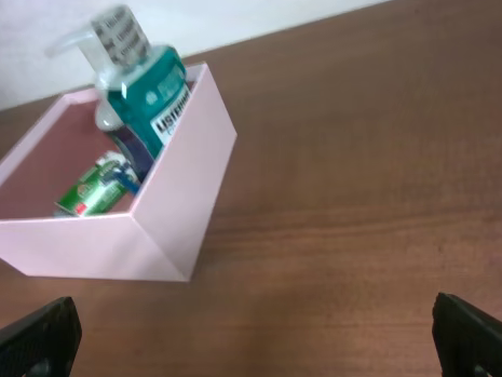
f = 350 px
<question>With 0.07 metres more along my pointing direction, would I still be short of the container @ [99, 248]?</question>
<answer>Yes.</answer>
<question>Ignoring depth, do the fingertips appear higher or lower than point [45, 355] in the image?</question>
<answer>Higher.</answer>
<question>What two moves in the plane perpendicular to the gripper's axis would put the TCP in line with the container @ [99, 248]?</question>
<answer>Left: 0.118 metres, down: 0.088 metres.</answer>
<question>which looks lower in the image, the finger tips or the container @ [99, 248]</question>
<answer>The finger tips.</answer>
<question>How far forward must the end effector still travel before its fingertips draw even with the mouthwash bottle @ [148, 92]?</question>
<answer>0.214 metres.</answer>
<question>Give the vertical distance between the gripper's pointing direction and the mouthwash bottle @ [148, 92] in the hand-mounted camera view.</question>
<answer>Up: 0.024 metres.</answer>
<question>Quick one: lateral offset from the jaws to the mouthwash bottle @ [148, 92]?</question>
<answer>Left: 0.081 metres.</answer>
